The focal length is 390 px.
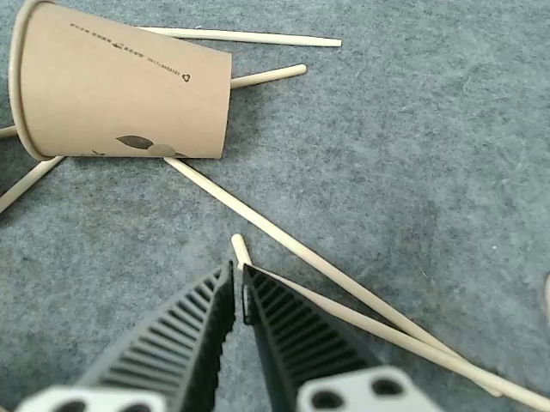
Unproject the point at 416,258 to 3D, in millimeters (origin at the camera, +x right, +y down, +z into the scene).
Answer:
(66, 25, 172)

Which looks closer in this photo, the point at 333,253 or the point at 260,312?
the point at 260,312

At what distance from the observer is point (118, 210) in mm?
169

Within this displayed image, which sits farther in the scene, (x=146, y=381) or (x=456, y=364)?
(x=456, y=364)

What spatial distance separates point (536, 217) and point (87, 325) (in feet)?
0.665

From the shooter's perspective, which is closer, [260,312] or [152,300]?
[260,312]

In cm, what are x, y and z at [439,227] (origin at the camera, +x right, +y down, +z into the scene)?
(7.8, 1.2, 17.7)

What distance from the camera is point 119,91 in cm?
14.3

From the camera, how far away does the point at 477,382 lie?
153 mm

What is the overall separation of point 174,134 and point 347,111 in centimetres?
8.7

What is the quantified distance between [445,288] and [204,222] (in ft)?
0.354

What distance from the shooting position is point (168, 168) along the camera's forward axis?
0.582 ft

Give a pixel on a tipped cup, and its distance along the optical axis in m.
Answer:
[120,91], 0.143 m

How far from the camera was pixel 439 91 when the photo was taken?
19.9 centimetres

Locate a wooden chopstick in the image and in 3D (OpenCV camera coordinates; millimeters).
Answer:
(241, 251), at (-11, 21, 165)

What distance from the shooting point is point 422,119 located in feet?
0.636

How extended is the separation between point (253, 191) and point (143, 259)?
0.055 metres

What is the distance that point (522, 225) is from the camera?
181 mm

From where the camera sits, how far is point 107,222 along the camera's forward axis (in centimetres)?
16.8
